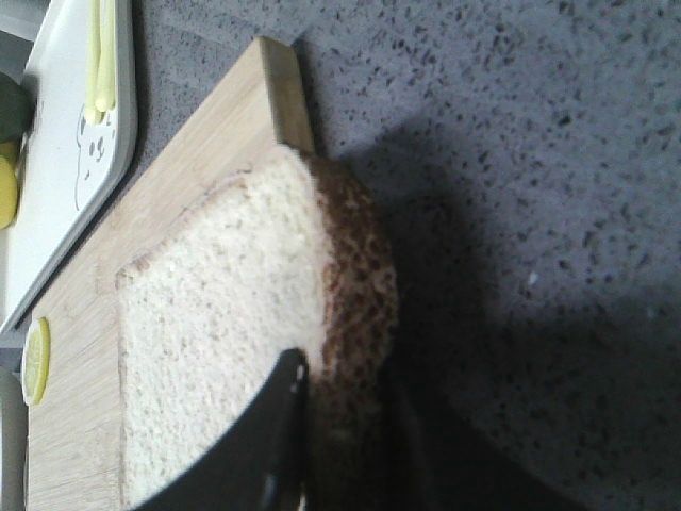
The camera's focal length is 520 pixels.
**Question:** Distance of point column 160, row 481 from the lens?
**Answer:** 0.165 metres

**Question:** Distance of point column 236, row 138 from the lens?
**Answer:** 0.192 metres

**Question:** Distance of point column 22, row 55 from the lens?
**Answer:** 0.643 metres

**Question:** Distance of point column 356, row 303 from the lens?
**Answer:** 0.096 metres

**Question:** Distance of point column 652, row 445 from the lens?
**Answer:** 0.096 metres

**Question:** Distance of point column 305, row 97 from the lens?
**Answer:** 0.191 metres

